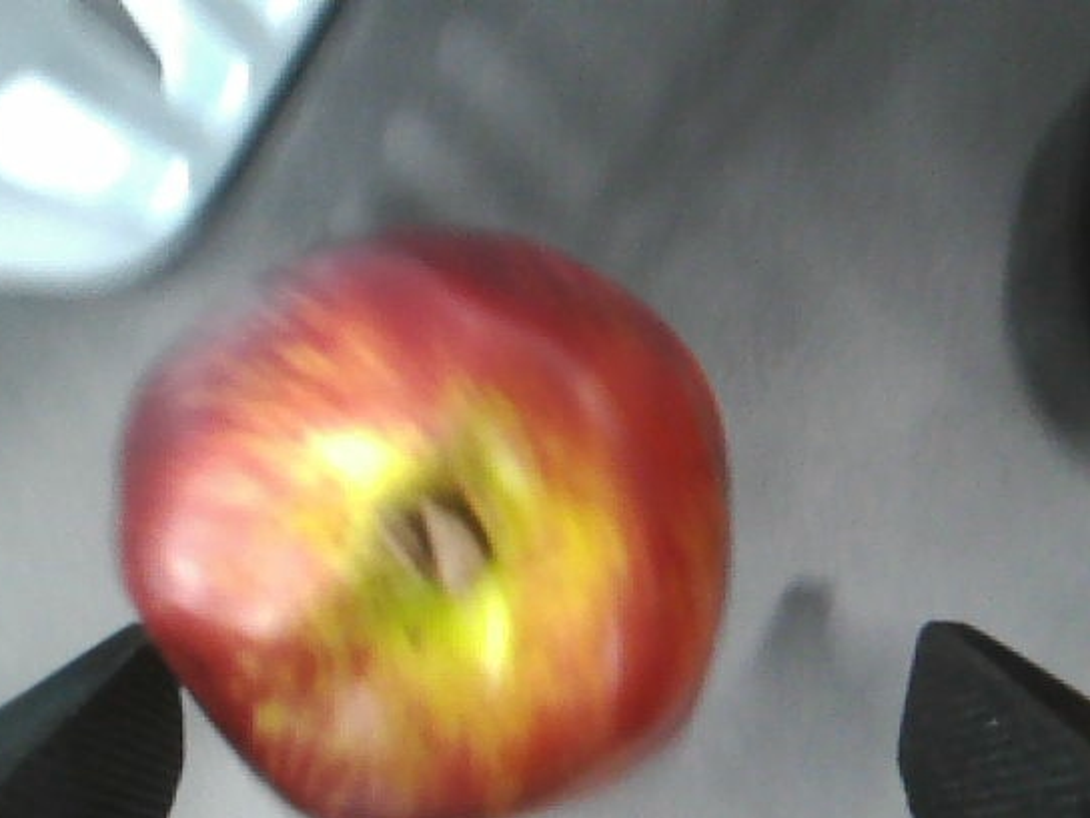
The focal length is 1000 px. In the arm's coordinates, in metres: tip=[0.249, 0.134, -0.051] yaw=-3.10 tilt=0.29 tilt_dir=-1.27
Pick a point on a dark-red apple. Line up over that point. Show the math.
Dark-red apple: pixel (427, 530)
Where the gripper would land: (541, 701)
Error right in the image ≈ -0.011 m
Error up in the image ≈ 0.023 m
Image right, in the arm's axes = (cos(yaw), sin(yaw)) = (cos(-3.10), sin(-3.10)) = (-0.999, -0.042)
Image up, in the arm's axes = (-sin(yaw), cos(yaw)) = (0.042, -0.999)
Move = error right × image right + error up × image up = -0.011 × (-0.999, -0.042) + 0.023 × (0.042, -0.999) = (0.012, -0.023) m
Goal = tip + move = (0.249, 0.134) + (0.012, -0.023) = (0.261, 0.111) m
Length of the move = √(0.012² + (-0.023)²) = 0.026 m
Already lined up (within 0.02 m)? 0.026 ≥ 0.02, so no
